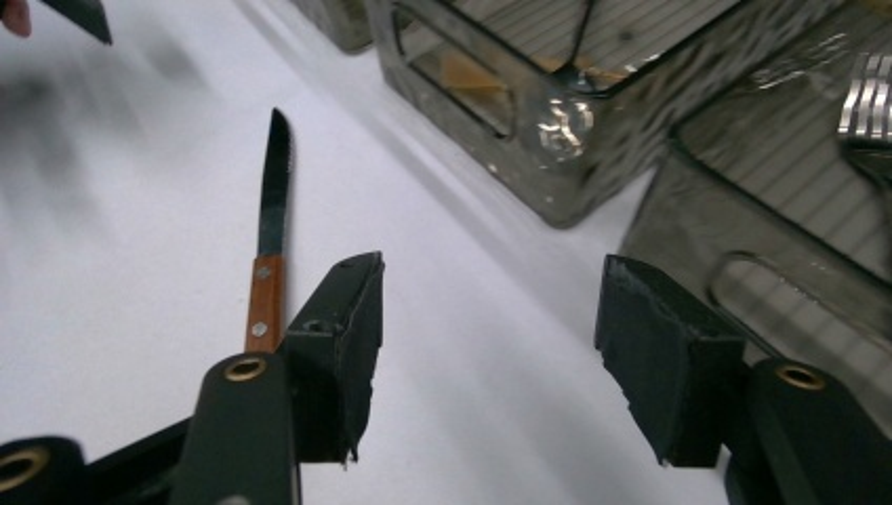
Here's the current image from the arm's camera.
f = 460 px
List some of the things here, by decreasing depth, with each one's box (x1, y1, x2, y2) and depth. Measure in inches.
1. knife with wooden handle: [244, 109, 295, 354], 7.4 in
2. gray plastic basket: [366, 0, 842, 227], 5.8 in
3. gray plastic basket: [621, 2, 892, 436], 4.5 in

